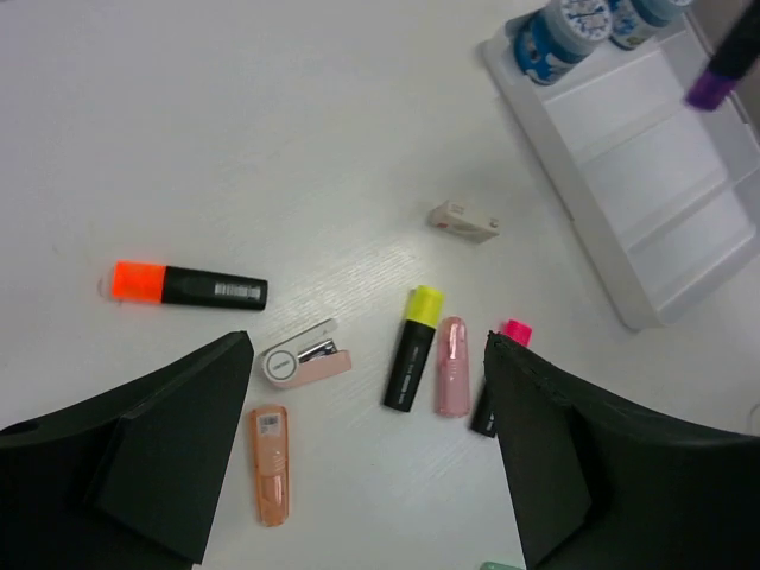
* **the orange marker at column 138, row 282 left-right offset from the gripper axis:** 16.2 centimeters to the left.
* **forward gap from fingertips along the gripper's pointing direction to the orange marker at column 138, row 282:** 12.7 centimeters.
